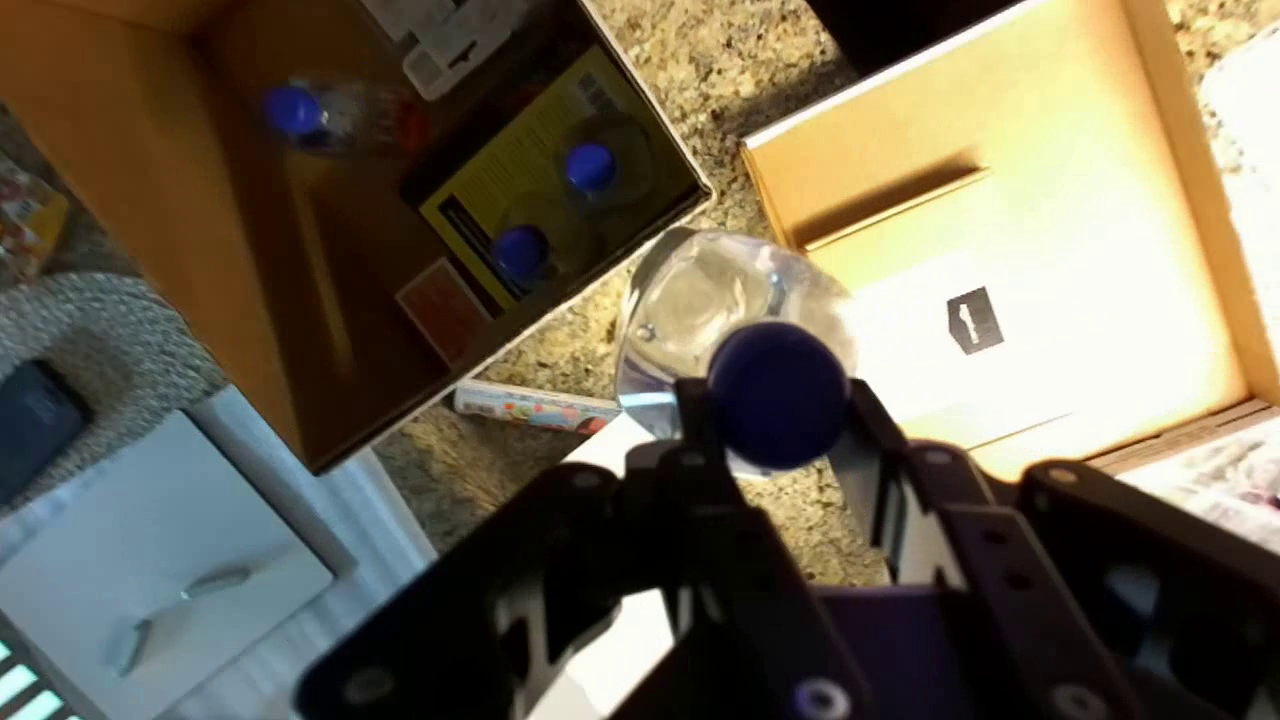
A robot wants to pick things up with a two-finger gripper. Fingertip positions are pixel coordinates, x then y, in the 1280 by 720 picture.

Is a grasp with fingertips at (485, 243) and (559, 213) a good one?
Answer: Yes

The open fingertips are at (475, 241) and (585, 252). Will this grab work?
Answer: Yes

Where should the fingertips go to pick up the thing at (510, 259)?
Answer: [[491, 250], [570, 251]]

